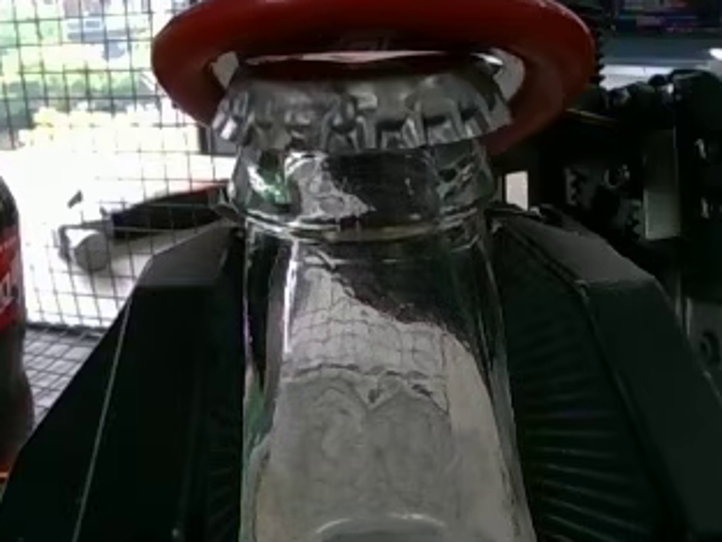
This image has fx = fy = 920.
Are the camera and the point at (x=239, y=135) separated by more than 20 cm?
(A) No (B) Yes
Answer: A
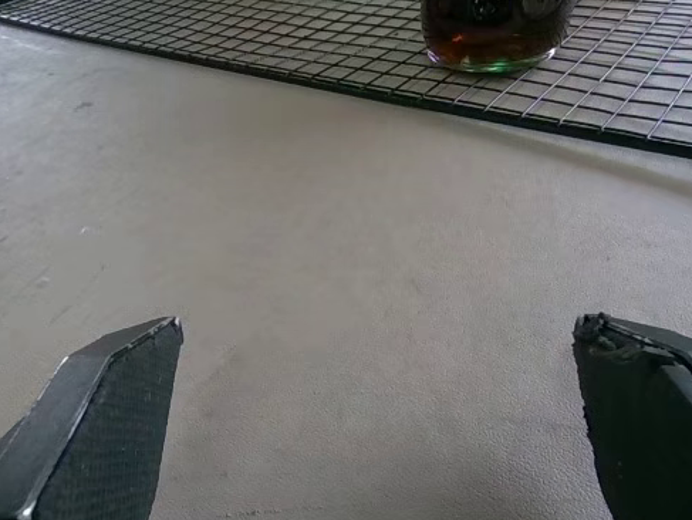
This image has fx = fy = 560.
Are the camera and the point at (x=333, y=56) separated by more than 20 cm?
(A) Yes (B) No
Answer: A
